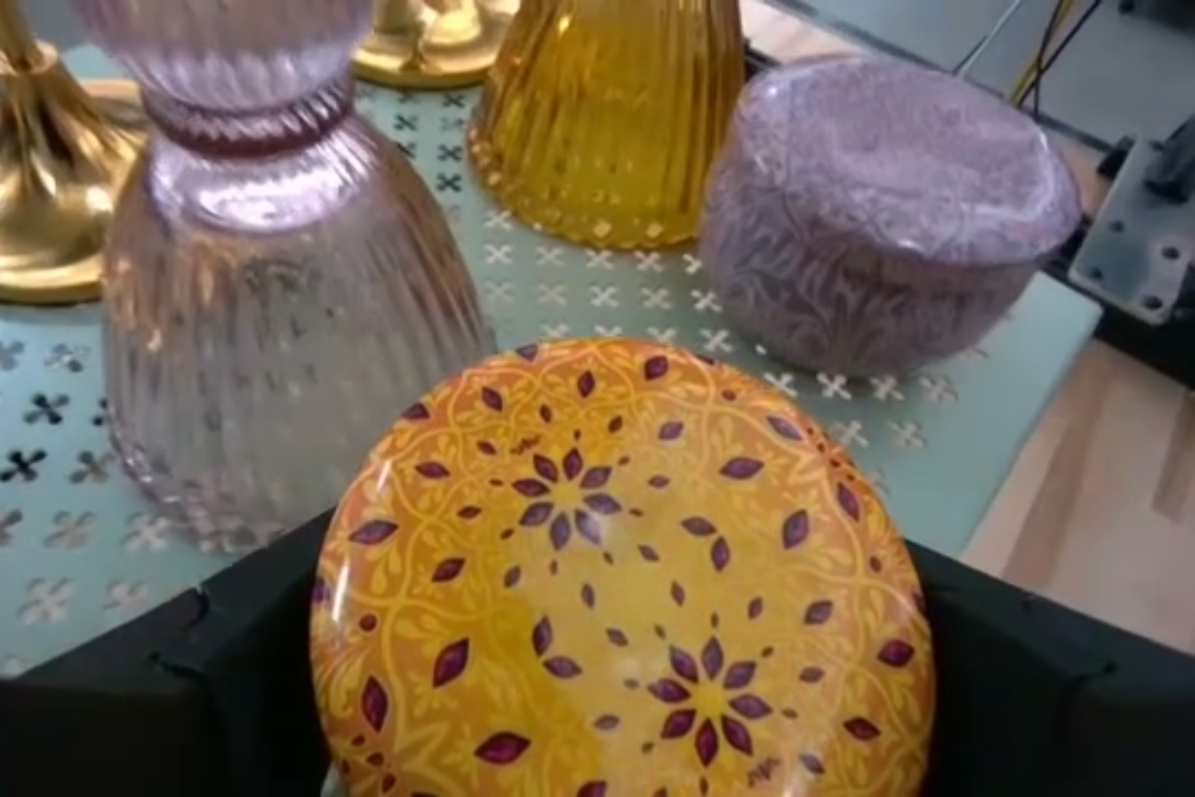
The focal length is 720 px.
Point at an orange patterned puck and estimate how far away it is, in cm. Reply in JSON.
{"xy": [625, 587], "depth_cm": 6.4}
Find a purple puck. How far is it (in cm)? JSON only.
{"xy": [895, 211], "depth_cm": 11.7}
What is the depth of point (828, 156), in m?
0.123
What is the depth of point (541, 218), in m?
0.170
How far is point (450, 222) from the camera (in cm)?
17.3
